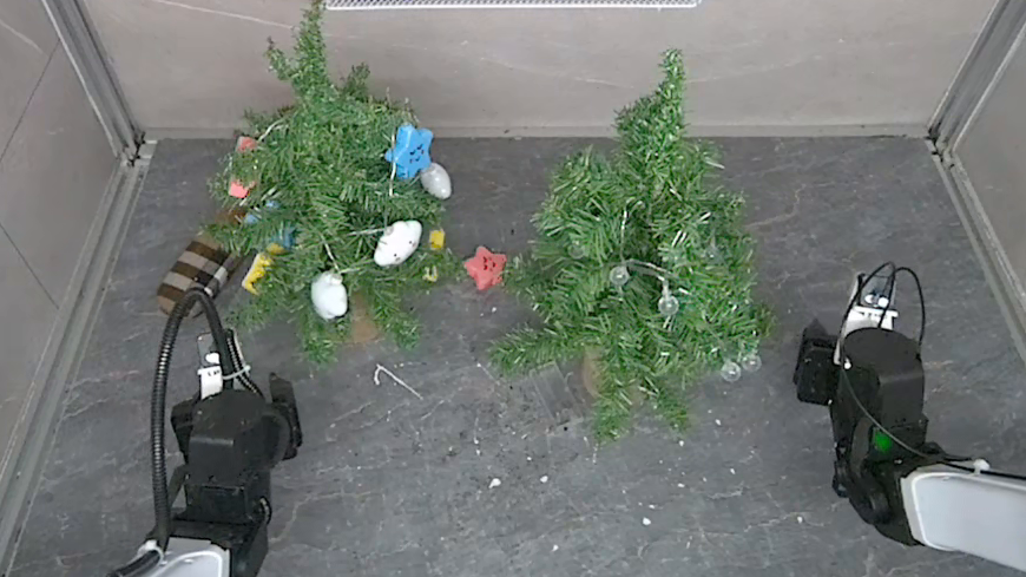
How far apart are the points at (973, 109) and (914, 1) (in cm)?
21.3
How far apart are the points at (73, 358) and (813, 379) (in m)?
0.840
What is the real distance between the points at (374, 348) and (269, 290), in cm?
19.9
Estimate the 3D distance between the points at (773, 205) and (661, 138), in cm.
51.3
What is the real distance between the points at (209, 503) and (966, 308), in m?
0.891
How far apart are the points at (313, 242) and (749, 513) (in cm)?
52.6
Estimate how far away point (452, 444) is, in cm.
93.5
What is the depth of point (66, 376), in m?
1.011
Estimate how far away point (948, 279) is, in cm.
108.2
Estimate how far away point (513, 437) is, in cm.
94.4
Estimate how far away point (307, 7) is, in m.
0.709
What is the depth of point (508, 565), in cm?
85.5
